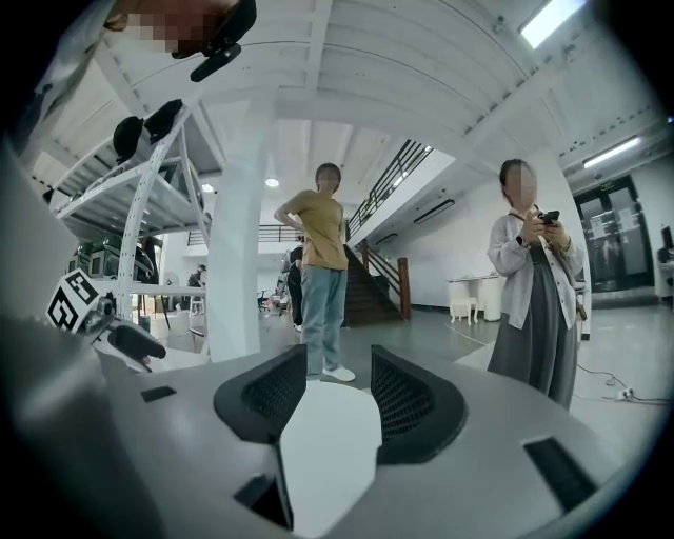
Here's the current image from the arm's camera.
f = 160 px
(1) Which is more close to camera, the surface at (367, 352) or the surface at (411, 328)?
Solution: The surface at (367, 352).
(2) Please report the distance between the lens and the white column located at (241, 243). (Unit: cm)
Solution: 74 cm.
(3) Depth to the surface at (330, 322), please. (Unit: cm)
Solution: 114 cm.
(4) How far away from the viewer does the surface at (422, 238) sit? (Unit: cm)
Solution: 394 cm.
